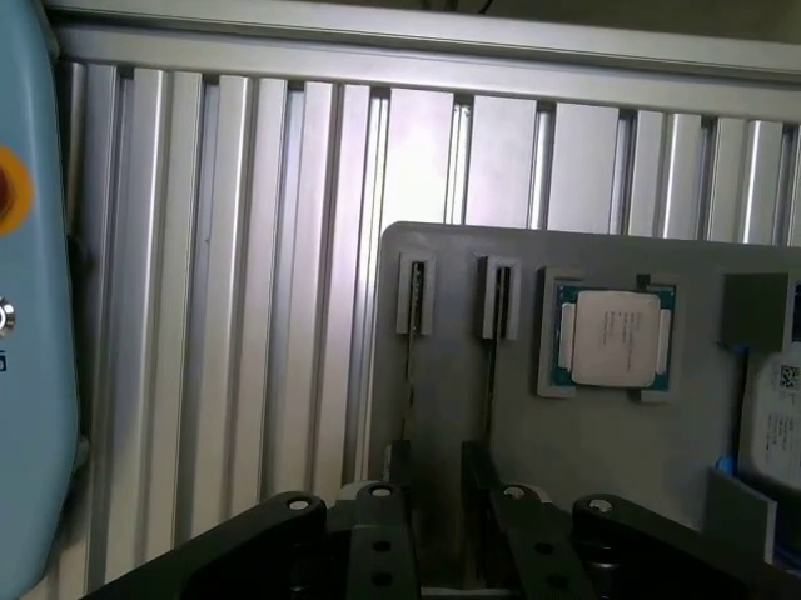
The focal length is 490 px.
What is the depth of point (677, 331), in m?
0.22
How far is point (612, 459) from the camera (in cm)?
23.1
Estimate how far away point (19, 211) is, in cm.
19.0
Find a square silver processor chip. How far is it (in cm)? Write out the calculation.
Location: (616, 328)
Edge pixels: (613, 387), (619, 292)
Size in the image = √((619 − 613)² + (387 − 292)²) = 95 px
Physical size ≈ 4.2 cm
Distance from the camera = focal length × physical size ÷ size in the image = 490 × 4.2 ÷ 95 = 21.7 cm
